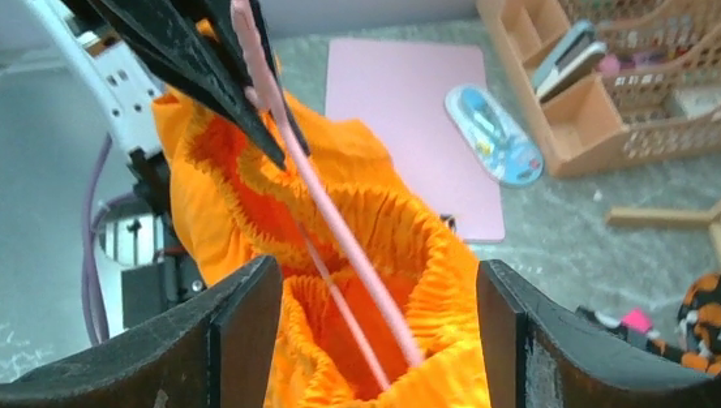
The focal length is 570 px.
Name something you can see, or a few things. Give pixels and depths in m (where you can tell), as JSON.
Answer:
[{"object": "hanger", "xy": [330, 210]}, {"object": "pink mat", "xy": [412, 123], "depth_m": 0.732}]

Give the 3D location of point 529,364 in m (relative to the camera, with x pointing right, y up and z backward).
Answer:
(0.027, -0.025, -0.087)

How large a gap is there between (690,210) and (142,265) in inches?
24.98

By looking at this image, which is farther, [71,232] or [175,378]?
[71,232]

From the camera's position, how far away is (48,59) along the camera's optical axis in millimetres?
759

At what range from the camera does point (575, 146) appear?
71.8 cm

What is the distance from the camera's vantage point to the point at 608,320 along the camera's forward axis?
0.59m

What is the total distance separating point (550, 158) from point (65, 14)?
53.5 centimetres

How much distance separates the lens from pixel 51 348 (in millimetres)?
579

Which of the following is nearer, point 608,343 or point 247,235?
point 608,343

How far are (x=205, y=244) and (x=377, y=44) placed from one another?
22.33 inches

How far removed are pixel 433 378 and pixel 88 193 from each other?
23.85 inches

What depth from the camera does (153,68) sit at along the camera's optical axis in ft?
0.69

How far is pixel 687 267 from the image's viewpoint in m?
0.64

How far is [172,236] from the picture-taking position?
0.63m

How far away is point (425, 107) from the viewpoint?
74.6 centimetres

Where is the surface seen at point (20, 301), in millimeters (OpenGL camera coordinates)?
(-347, -100, -601)

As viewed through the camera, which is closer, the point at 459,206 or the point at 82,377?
the point at 82,377
